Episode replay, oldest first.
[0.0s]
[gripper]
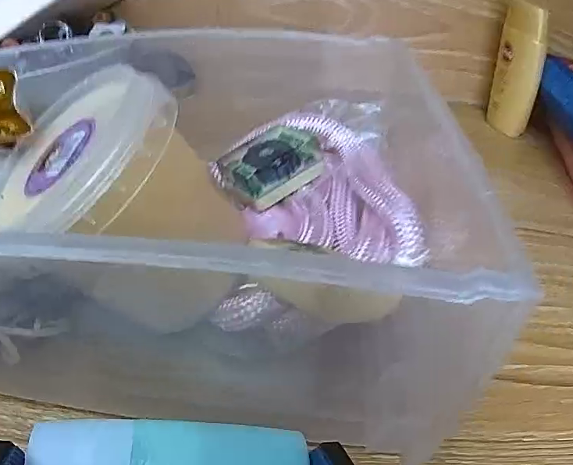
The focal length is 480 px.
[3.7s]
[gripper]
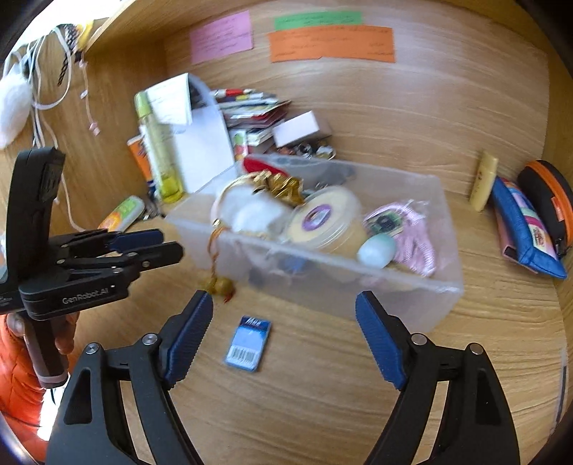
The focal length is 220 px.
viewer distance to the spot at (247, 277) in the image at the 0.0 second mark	8.8 cm
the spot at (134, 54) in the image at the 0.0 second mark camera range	21.3 cm
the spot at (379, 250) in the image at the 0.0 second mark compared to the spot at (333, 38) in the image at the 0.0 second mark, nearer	the spot at (379, 250) in the image at the 0.0 second mark
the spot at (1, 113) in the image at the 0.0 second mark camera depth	13.2 cm
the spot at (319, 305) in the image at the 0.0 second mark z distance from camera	9.2 cm
